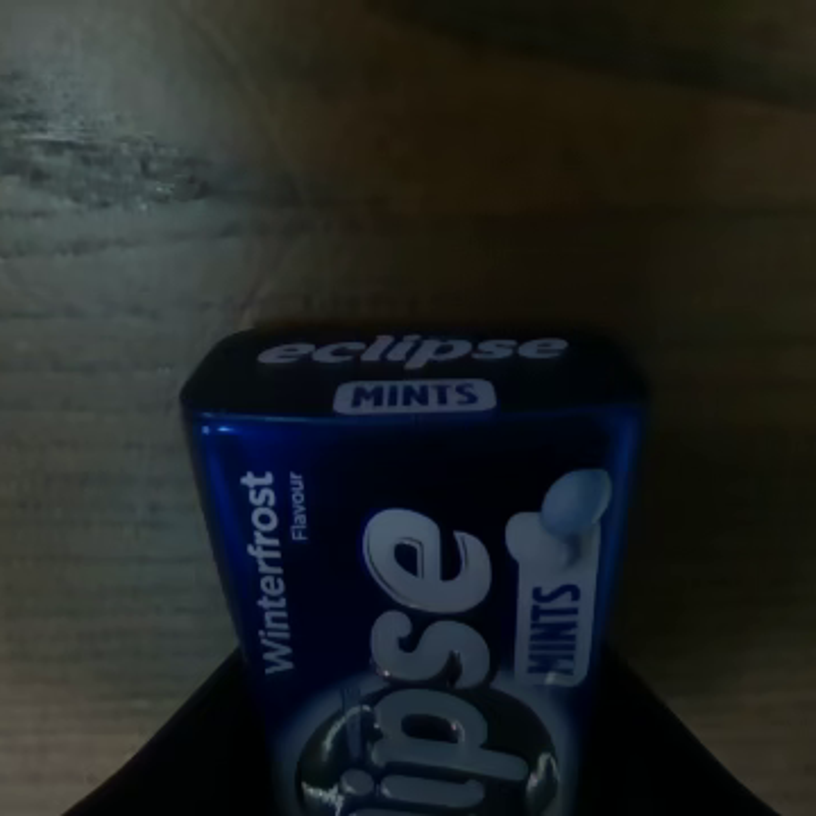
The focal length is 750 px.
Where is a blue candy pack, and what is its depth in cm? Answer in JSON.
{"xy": [418, 454], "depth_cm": 6.1}
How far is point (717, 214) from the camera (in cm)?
7.8
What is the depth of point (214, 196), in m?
0.076
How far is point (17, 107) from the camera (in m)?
0.070
